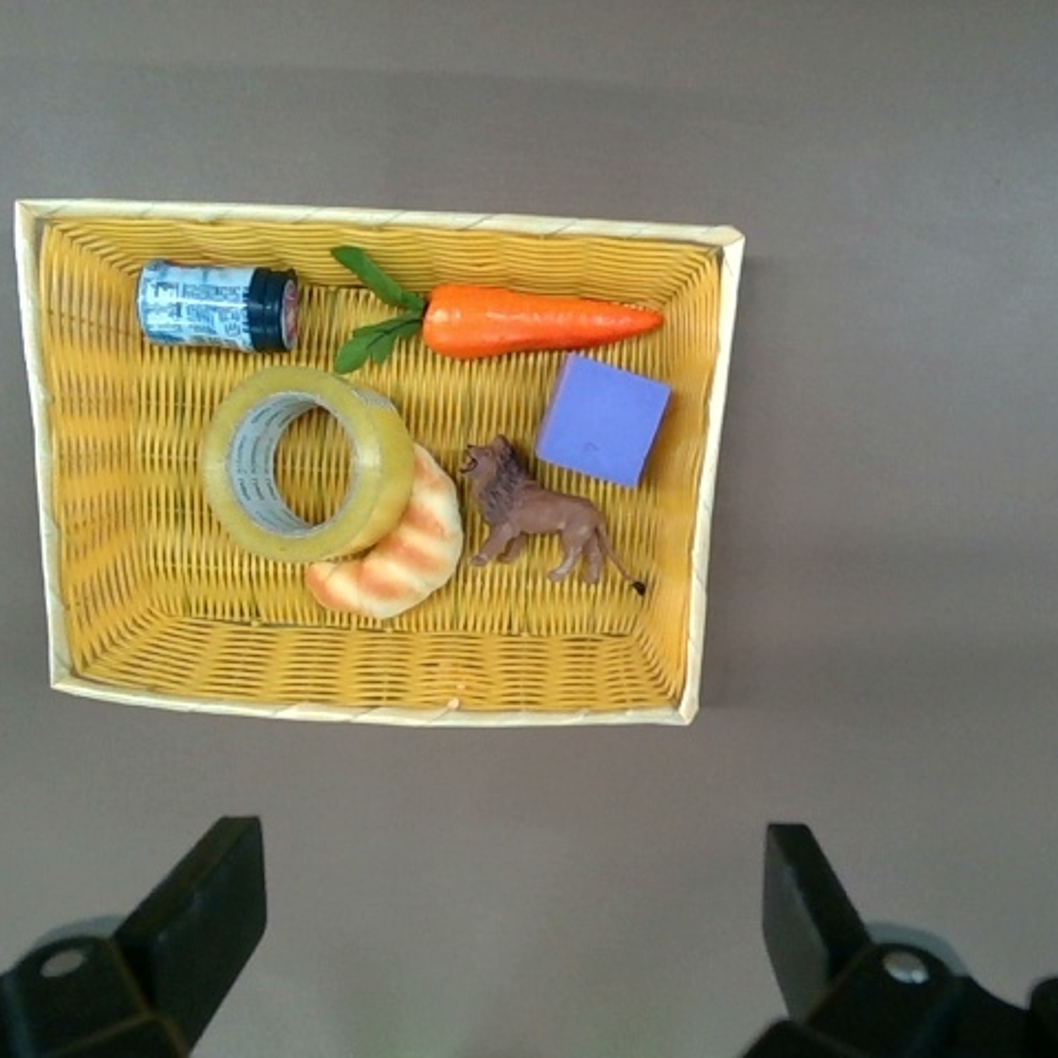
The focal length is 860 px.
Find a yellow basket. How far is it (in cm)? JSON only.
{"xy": [168, 618], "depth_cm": 55.6}
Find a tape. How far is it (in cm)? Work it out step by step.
Pixel: (247, 428)
Endpoints: (201, 463), (413, 463)
Apparent size = 413 - 201 = 212 px
Actual size ≈ 12.0 cm
Depth = focal length · actual size / apparent size = 860 · 12.0 / 212 = 48.7 cm
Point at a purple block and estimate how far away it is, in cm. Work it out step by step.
Pixel: (605, 413)
Endpoints: (584, 472), (620, 370)
Apparent size = √((620 - 584)² + (472 - 370)²) = 108 px
Actual size ≈ 6.1 cm
Depth = focal length · actual size / apparent size = 860 · 6.1 / 108 = 48.6 cm
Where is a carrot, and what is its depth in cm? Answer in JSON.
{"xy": [468, 320], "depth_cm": 49.6}
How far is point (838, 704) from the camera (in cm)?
58.9
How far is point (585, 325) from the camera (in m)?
0.509
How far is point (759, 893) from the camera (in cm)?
61.5
